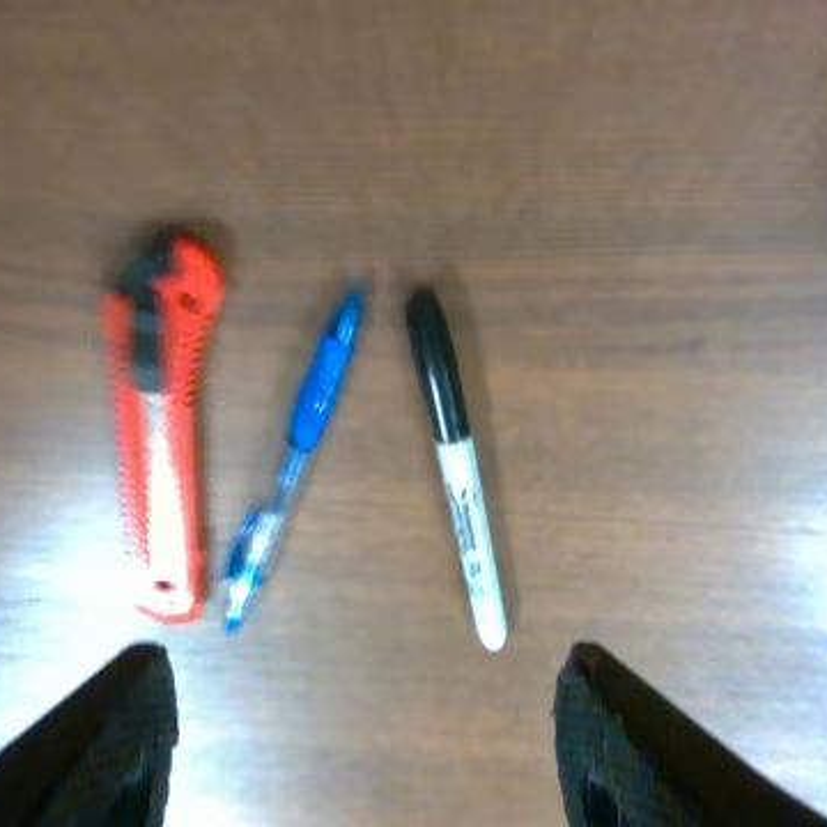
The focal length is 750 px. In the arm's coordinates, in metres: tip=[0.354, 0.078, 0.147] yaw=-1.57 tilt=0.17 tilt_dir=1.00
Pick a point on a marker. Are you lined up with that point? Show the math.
Marker: pixel (430, 341)
Spot straight below the gripper: (440, 352)
Gap right in the picture ~ -0.003 m
Gap up in the picture ~ 0.003 m
Picture right, in the arm's axes = (cos(yaw), sin(yaw)) = (cos(-1.57), sin(-1.57)) = (0.001, -1.000)
Picture up, in the arm's axes = (-sin(yaw), cos(yaw)) = (1.000, 0.001)
Move = gap right * picture right + gap up * picture up = -0.003 * (0.001, -1.000) + 0.003 * (1.000, 0.001) = (0.003, 0.003) m
Goal = tip + move = (0.354, 0.078) + (0.003, 0.003) = (0.357, 0.081) m
Distance to move = sqrt(0.003**2 + 0.003**2) = 0.004 m
Lined up (within 0.02 m)? 0.004 < 0.02, so yes
